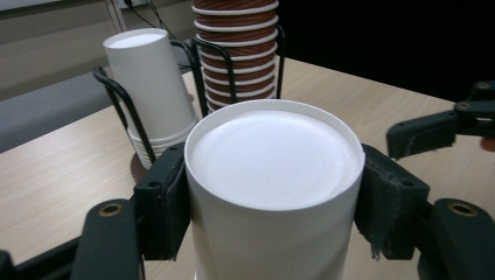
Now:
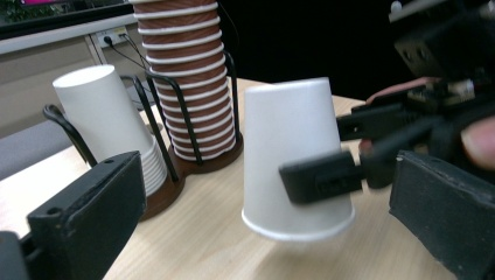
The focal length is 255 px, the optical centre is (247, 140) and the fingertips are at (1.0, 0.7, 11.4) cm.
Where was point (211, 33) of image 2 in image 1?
[269, 2]
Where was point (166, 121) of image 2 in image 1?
[206, 93]
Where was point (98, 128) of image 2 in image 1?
[147, 95]
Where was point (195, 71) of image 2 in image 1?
[247, 43]
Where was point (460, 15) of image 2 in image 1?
out of view
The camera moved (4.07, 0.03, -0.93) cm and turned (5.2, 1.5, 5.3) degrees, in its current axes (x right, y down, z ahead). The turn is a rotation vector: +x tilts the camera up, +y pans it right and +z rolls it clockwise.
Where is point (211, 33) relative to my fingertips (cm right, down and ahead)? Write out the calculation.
Match in image 1: (269, 2)
Lens distortion: small
Corrected for the turn = (269, 2) rotated by (-5.2, -1.5, -5.3) degrees = (250, 30)
Parallax in x = 250 − 211 = 39 px
Pixels from centre = 250 − 247 = 3 px
Depth = (focal length × move right − pixels from centre × move ahead) ÷ parallax = (255 × 4.07 − 3 × (-0.93)) ÷ 39 = (1037.85 − (-2.79)) ÷ 39 = 1040.64 ÷ 39 = 26.7 cm
Right of the camera = (x − centre x) × depth ÷ focal length = (211 − 247) × 26.7 ÷ 255 = -3.8 cm
Down from the camera = (y − centre y) × depth ÷ focal length = (33 − 140) × 26.7 ÷ 255 = -11.2 cm
Offset = (right, down, depth) − fingertips = (-3.8, -11.2, 26.7) − (1.0, 0.7, 11.4) = (-4.8, -11.9, 15.3) cm
Is that point where the fingertips would close? no
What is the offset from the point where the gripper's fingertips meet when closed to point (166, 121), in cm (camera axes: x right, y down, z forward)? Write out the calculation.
Match in image 1: (206, 93)
Lens distortion: small
Corrected for the turn = (206, 93) rotated by (-5.2, -1.5, -5.3) degrees = (197, 121)
Parallax in x = 197 − 166 = 31 px
Pixels from centre = 197 − 247 = -50 px
Depth = (focal length × move right − pixels from centre × move ahead) ÷ parallax = (255 × 4.07 − (-50) × (-0.93)) ÷ 31 = (1037.85 − 46.5) ÷ 31 = 991.35 ÷ 31 = 32.0 cm
Right of the camera = (x − centre x) × depth ÷ focal length = (166 − 247) × 32.0 ÷ 255 = -10.2 cm
Down from the camera = (y − centre y) × depth ÷ focal length = (121 − 140) × 32.0 ÷ 255 = -2.4 cm
Offset = (right, down, depth) − fingertips = (-10.2, -2.4, 32.0) − (1.0, 0.7, 11.4) = (-11.2, -3.1, 20.6) cm
Is that point where the fingertips would close? no
